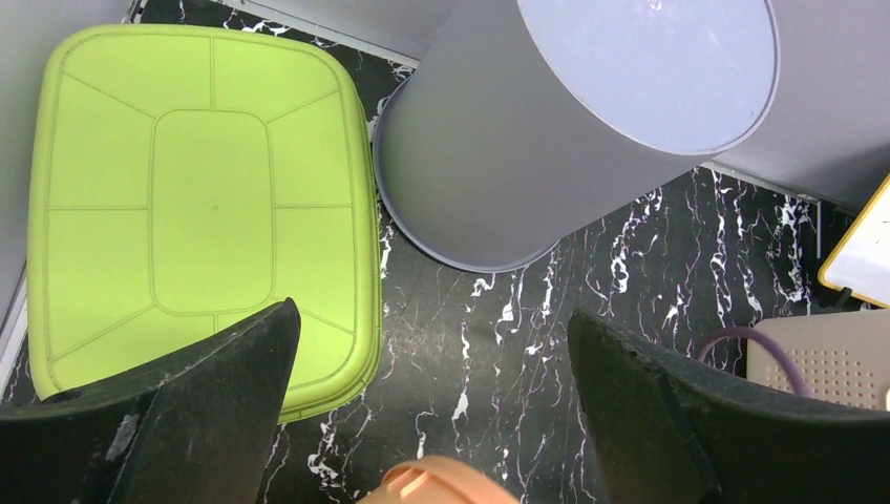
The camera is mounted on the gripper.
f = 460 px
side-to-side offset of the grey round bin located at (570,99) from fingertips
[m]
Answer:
right by 0.070 meters
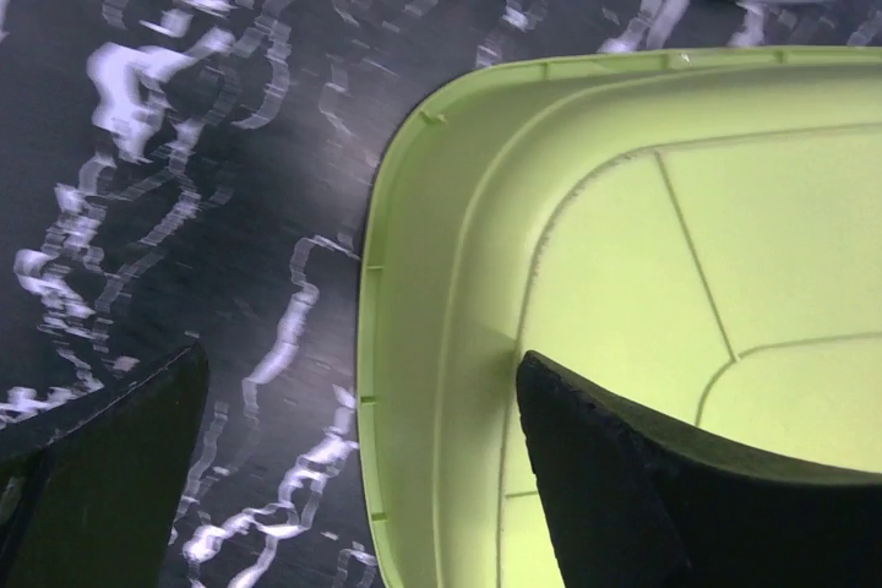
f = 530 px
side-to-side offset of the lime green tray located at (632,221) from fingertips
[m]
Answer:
right by 0.073 meters
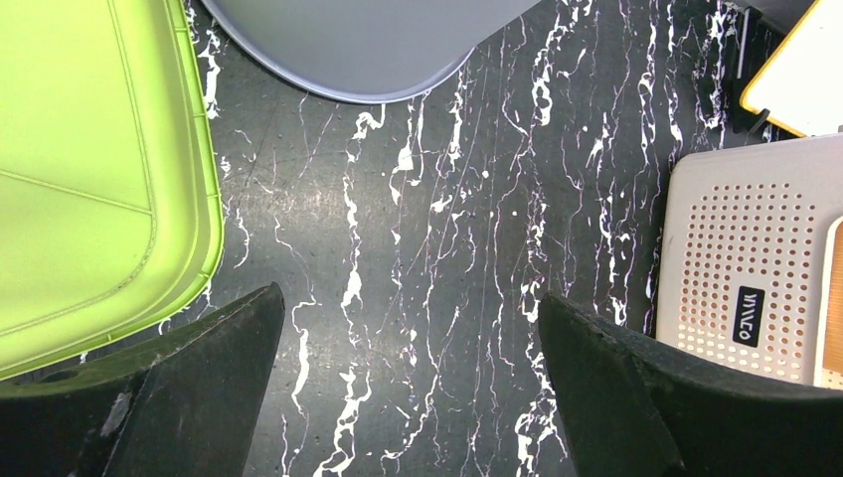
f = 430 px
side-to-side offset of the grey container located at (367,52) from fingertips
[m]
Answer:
left by 0.027 meters
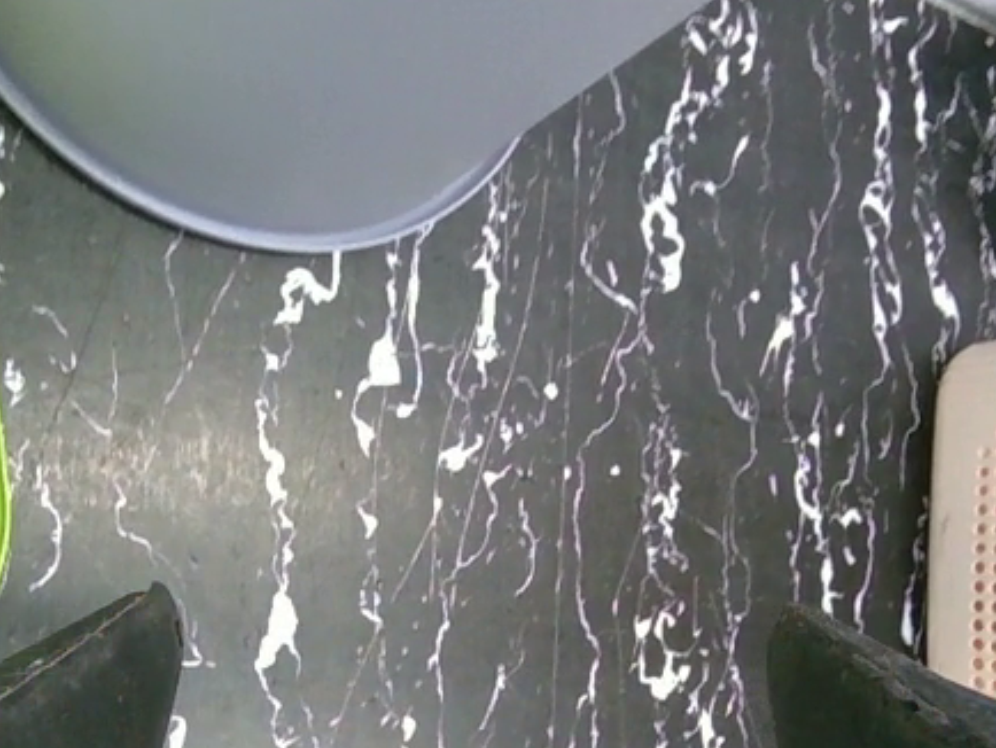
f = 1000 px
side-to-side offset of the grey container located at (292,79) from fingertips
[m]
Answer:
left by 0.049 meters
